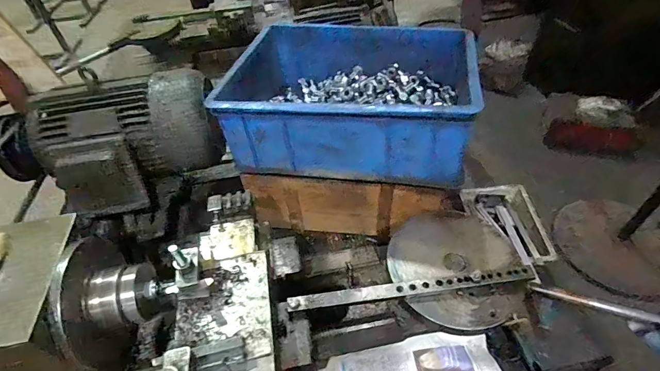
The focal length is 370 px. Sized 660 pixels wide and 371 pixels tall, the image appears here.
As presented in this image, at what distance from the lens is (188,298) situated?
1.468ft

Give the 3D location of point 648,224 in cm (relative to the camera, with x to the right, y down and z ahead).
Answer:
(125.3, 15.3, 145.0)

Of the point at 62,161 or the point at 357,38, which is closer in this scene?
the point at 62,161

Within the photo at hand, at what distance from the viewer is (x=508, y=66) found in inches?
89.53

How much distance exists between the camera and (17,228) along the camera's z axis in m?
0.48

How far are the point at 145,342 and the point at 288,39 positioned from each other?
0.61 metres

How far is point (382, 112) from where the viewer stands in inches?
19.96

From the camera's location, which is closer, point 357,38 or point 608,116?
point 357,38

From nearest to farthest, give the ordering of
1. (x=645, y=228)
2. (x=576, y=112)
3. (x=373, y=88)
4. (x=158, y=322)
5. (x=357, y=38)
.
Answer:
(x=158, y=322) < (x=373, y=88) < (x=357, y=38) < (x=645, y=228) < (x=576, y=112)

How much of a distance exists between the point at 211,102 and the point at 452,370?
1.748 ft

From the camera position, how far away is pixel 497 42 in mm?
2310

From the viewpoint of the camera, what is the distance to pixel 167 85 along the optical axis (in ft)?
2.09

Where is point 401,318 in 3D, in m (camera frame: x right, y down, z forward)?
(0.100, 0.185, 0.513)

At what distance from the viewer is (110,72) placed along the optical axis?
53.17 inches

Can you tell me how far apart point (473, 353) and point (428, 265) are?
0.15m

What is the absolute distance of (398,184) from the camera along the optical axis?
61.5 cm

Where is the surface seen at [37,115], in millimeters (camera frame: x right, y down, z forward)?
(-500, -119, 631)

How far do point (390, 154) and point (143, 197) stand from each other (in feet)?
1.40

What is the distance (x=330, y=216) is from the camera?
712mm

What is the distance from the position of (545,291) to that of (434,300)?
155 millimetres

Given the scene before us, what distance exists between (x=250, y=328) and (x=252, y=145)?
0.29 m

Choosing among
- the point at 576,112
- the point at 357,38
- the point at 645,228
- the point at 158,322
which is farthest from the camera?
the point at 576,112
